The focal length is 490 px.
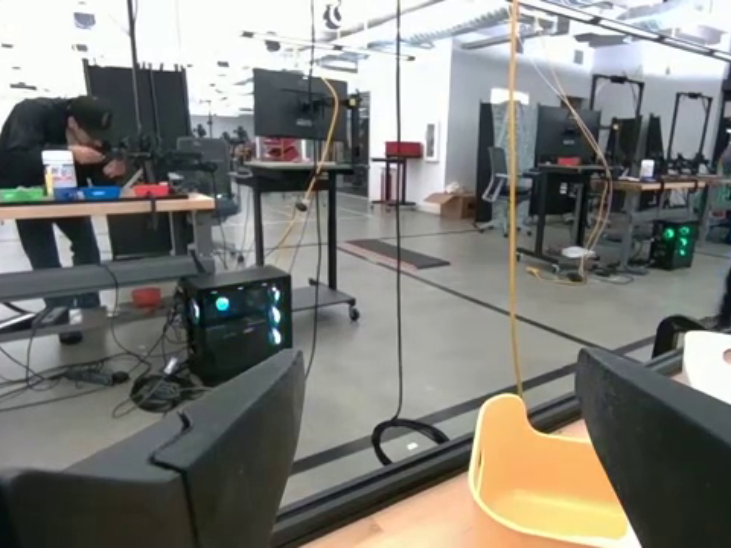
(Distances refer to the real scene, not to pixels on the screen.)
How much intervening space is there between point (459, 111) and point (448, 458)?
17.885 ft

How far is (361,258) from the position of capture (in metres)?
4.12

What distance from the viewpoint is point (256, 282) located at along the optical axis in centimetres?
203.3

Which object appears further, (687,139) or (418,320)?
(687,139)

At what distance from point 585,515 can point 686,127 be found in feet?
18.33

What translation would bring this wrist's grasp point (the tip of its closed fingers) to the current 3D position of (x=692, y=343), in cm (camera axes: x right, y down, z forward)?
(31.8, 5.1, 37.4)

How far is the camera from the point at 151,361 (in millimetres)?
2212

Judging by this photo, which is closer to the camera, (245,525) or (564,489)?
(245,525)

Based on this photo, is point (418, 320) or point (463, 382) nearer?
point (463, 382)

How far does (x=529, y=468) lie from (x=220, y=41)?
4.55 m

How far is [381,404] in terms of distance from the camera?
1941 mm

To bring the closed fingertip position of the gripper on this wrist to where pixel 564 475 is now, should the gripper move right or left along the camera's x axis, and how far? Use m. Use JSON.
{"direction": "right", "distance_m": 0.128}

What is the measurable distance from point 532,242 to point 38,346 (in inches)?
145.92

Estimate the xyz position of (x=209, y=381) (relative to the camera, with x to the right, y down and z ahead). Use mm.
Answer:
(-618, 428, 1989)

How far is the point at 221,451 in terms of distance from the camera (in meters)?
0.07

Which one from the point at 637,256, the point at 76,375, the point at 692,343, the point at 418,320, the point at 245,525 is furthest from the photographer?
the point at 637,256

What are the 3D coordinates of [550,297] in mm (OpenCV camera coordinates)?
(1214, 155, 3166)

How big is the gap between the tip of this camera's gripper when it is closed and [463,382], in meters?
2.08

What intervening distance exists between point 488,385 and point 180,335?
1477mm

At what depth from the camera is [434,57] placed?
210.29 inches

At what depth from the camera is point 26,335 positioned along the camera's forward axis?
7.076ft

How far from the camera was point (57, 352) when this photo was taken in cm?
230.8

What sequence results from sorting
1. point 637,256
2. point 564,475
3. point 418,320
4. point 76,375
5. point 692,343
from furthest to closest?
1. point 637,256
2. point 418,320
3. point 76,375
4. point 692,343
5. point 564,475

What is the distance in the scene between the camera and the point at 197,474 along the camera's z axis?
6.2 cm

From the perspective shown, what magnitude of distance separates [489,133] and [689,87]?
1969 millimetres

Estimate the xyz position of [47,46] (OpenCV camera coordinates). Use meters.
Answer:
(-2.119, -1.522, 3.401)

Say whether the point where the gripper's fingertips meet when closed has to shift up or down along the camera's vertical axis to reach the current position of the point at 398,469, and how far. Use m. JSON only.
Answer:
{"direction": "down", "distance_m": 0.128}
